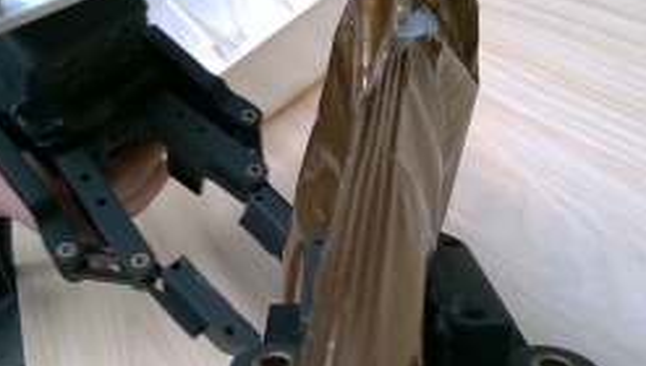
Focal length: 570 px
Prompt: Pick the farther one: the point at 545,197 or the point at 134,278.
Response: point at 545,197

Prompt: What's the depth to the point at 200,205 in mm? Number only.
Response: 351

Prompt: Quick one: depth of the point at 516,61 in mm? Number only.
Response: 309

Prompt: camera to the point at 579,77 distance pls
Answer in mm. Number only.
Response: 280

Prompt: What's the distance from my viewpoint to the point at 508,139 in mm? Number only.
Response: 272

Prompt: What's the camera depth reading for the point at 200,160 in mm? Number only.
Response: 218

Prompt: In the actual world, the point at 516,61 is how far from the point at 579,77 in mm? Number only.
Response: 38

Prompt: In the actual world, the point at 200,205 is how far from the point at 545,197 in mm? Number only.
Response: 203

